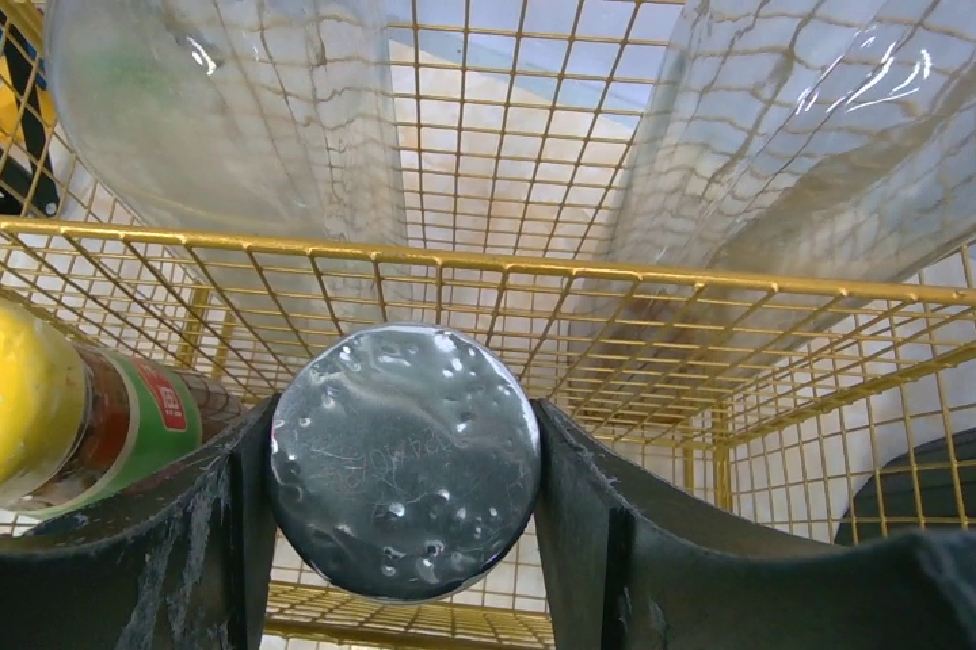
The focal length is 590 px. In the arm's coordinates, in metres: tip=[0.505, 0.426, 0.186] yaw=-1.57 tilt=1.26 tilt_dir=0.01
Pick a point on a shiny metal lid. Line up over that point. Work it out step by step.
Shiny metal lid: at (403, 447)
Going straight down, the gripper lands at: (410, 409)
Gap right in the picture ≈ 0.001 m
Gap up in the picture ≈ -0.016 m
Picture right, in the arm's axes = (cos(yaw), sin(yaw)) = (cos(-1.57), sin(-1.57)) = (0.001, -1.000)
Picture up, in the arm's axes = (-sin(yaw), cos(yaw)) = (1.000, 0.001)
Move = gap right × picture right + gap up × picture up = 0.001 × (0.001, -1.000) + (-0.016) × (1.000, 0.001) = (-0.016, -0.001) m
New position = tip + move = (0.505, 0.426) + (-0.016, -0.001) = (0.489, 0.425) m
Distance to move = √((-0.016)² + (-0.001)²) = 0.016 m
Lined up before moving (within 0.02 m)? 0.016 < 0.02, so yes
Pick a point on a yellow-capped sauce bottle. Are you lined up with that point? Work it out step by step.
Yellow-capped sauce bottle: at (16, 420)
Going straight down, the gripper lands at: (410, 409)
Gap right in the picture ≈ -0.052 m
Gap up in the picture ≈ -0.019 m
Picture right, in the arm's axes = (cos(yaw), sin(yaw)) = (cos(-1.57), sin(-1.57)) = (0.001, -1.000)
Picture up, in the arm's axes = (-sin(yaw), cos(yaw)) = (1.000, 0.001)
Move = gap right × picture right + gap up × picture up = -0.052 × (0.001, -1.000) + (-0.019) × (1.000, 0.001) = (-0.019, 0.052) m
New position = tip + move = (0.505, 0.426) + (-0.019, 0.052) = (0.486, 0.478) m
Distance to move = √((-0.019)² + 0.052²) = 0.055 m
Lined up (within 0.02 m)? 0.055 ≥ 0.02, so no
